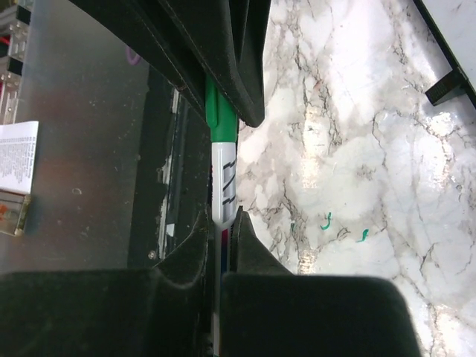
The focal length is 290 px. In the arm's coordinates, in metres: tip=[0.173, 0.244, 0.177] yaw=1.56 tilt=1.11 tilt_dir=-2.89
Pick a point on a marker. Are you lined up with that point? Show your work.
Marker: at (220, 114)
Spot straight below the gripper: (309, 224)
Error right in the picture ~ 0.019 m (measured in the arm's xy plane; from this camera angle, the point appears left of the landing spot)
Error up in the picture ~ 0.039 m
Picture right, in the arm's axes = (cos(yaw), sin(yaw)) = (cos(1.56), sin(1.56)) = (0.011, 1.000)
Picture up, in the arm's axes = (-sin(yaw), cos(yaw)) = (-1.000, 0.011)
Move = error right * picture right + error up * picture up = 0.019 * (0.011, 1.000) + 0.039 * (-1.000, 0.011) = (-0.039, 0.019) m
Target = tip + move = (0.173, 0.244) + (-0.039, 0.019) = (0.134, 0.263) m
Distance to move = sqrt((-0.039)**2 + 0.019**2) = 0.043 m
Lined up (within 0.02 m)? 0.043 >= 0.02, so no
